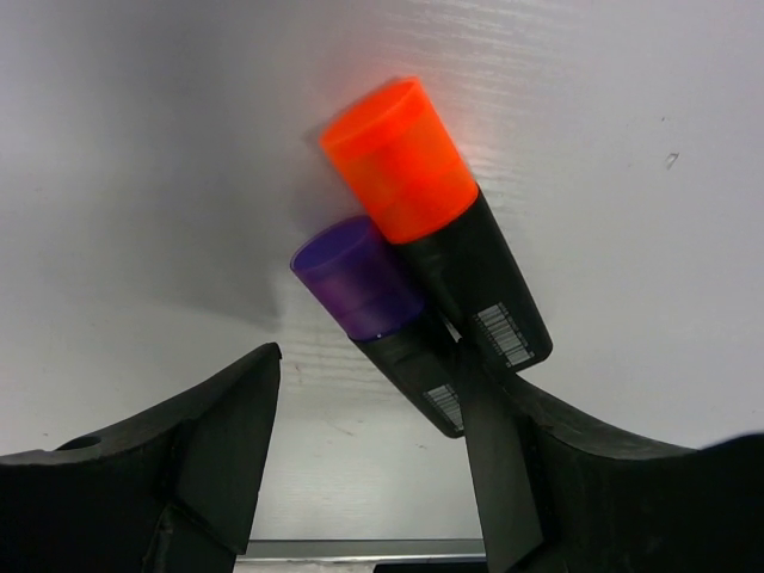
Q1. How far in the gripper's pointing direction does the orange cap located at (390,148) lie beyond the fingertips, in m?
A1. approximately 0.010 m

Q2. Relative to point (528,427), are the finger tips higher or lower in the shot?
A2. higher

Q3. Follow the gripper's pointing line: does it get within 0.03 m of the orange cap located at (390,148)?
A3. no

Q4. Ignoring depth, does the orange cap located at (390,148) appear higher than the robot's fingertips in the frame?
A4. yes

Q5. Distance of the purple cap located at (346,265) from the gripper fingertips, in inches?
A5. approximately 1.4 in

